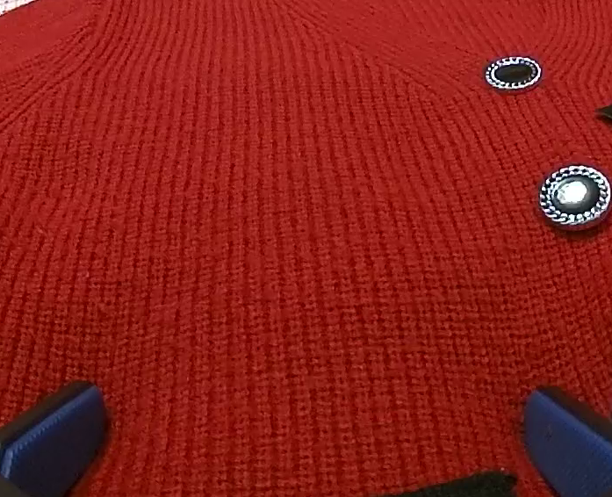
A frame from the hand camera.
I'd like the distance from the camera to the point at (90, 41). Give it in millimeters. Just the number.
263

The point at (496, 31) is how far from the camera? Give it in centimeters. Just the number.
26.9

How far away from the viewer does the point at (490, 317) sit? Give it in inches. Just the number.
6.1

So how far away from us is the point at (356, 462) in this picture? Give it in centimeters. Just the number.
13.2

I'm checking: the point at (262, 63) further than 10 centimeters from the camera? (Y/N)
Y.

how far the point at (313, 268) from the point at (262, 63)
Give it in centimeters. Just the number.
10.7

